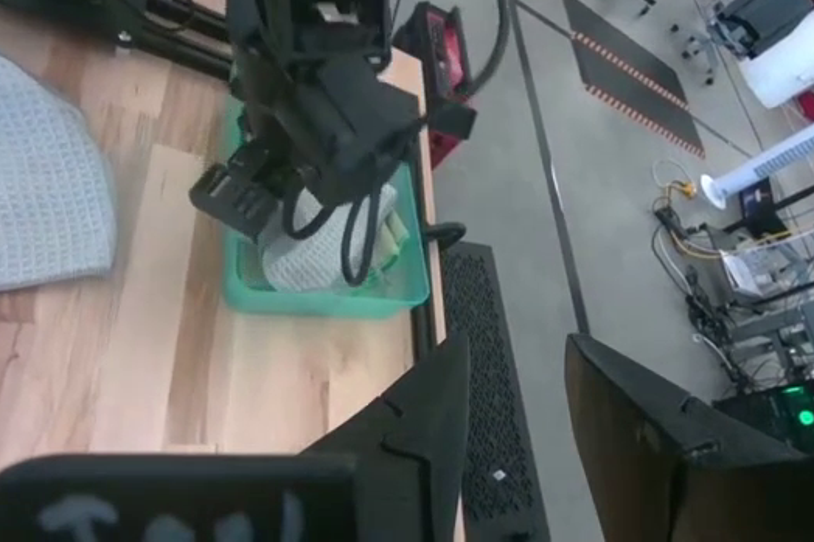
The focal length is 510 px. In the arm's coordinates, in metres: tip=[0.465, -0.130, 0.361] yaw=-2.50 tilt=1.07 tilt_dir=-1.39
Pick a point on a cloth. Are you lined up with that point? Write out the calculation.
Cloth: pixel (41, 174)
Going straight down, the gripper lands at: (162, 500)
Gap right in the image ≈ -0.147 m
Gap up in the image ≈ 0.209 m
Image right, in the arm's axes = (cos(yaw), sin(yaw)) = (cos(-2.50), sin(-2.50)) = (-0.801, -0.598)
Image up, in the arm's axes = (-sin(yaw), cos(yaw)) = (0.598, -0.801)
Move = gap right × image right + gap up × image up = -0.147 × (-0.801, -0.598) + 0.209 × (0.598, -0.801) = (0.243, -0.080) m
Target = tip + move = (0.465, -0.130) + (0.243, -0.080) = (0.708, -0.210) m
Length of the move = √(0.243² + (-0.080)²) = 0.256 m
Lined up (within 0.02 m)? 0.256 ≥ 0.02, so no
